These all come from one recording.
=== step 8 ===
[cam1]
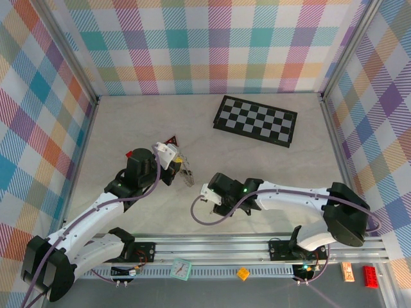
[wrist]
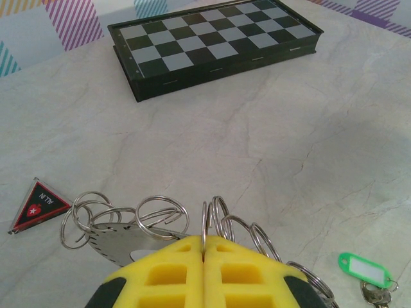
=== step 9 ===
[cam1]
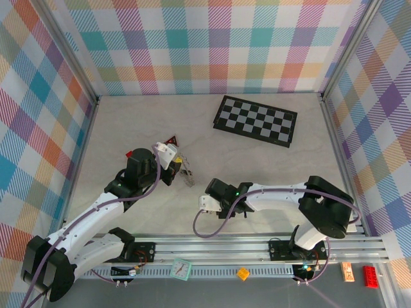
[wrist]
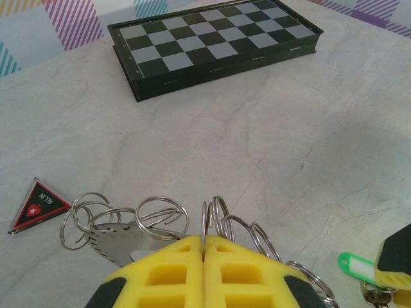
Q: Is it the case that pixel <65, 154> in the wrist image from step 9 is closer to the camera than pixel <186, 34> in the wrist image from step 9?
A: yes
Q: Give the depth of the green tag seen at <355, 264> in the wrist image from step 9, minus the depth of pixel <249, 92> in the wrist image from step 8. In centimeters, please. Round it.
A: -16
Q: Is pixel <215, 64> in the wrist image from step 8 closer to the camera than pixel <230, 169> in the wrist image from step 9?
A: no
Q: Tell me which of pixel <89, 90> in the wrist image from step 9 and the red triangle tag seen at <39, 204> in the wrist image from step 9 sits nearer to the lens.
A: red triangle tag seen at <39, 204> in the wrist image from step 9
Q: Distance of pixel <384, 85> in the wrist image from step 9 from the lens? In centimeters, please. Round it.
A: 43
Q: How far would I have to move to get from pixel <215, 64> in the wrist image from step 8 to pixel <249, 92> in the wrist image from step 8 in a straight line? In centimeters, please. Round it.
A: 7
